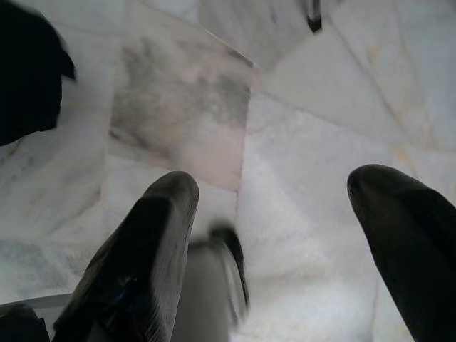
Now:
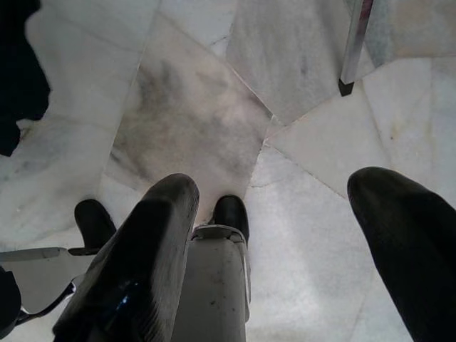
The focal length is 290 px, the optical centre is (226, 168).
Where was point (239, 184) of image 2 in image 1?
[236, 134]
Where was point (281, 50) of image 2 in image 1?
[248, 4]
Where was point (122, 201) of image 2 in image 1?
[129, 175]
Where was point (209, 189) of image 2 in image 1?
[209, 145]
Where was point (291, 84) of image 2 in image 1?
[263, 32]
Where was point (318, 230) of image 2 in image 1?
[323, 162]
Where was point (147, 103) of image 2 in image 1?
[135, 79]
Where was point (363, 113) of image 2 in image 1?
[337, 44]
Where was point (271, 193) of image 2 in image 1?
[270, 136]
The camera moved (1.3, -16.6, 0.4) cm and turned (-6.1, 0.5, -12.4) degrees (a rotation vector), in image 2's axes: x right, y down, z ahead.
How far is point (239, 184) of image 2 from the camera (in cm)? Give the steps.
Same point in image 1: (236, 134)
Lens distortion: small
Corrected for the turn = (236, 134) rotated by (6.1, -0.5, 12.4) degrees = (244, 105)
Parallax in y = 105 - 184 = -79 px
Pixels from centre = 105 - 168 = -63 px
Depth = (focal length × move down - pixels from centre × move ahead) / parallax = (290 × (-16.6) - (-63) × 0.4) / (-79) = (-4814 - (-25.2)) / (-79) = -4788.8 / (-79) = 60.6 cm
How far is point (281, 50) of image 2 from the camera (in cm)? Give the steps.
Same point in image 1: (248, 4)
Lens distortion: small
Corrected for the turn = (248, 4) rotated by (6.1, -0.5, 12.4) degrees = (287, -30)
Parallax in y = -30 - 50 = -80 px
Pixels from centre = -30 - 168 = -198 px
Depth = (focal length × move down - pixels from centre × move ahead) / parallax = (290 × (-16.6) - (-198) × 0.4) / (-80) = (-4814 - (-79.2)) / (-80) = -4734.8 / (-80) = 59.2 cm
